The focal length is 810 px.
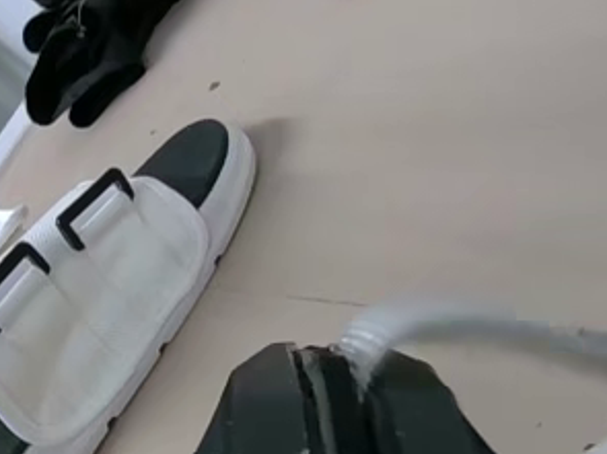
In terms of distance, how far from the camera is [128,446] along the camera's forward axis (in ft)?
0.861

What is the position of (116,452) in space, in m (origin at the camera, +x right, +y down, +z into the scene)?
(-0.064, 0.077, 0.266)

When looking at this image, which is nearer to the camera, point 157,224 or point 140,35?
point 157,224

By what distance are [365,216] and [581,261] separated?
0.087 meters

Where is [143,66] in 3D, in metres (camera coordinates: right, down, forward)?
(-0.112, -0.109, 0.560)

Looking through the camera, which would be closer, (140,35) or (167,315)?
(167,315)

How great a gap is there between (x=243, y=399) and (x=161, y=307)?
224 mm

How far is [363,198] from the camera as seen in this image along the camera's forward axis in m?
0.256

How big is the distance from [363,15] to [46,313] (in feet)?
0.593

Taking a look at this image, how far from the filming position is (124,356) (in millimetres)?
285

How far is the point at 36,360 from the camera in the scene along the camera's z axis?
270 mm

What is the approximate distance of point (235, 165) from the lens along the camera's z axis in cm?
32.1

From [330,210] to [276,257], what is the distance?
0.078 feet

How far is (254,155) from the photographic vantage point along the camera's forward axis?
12.99 inches

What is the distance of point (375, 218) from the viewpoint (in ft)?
0.803

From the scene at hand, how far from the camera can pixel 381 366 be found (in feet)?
0.270
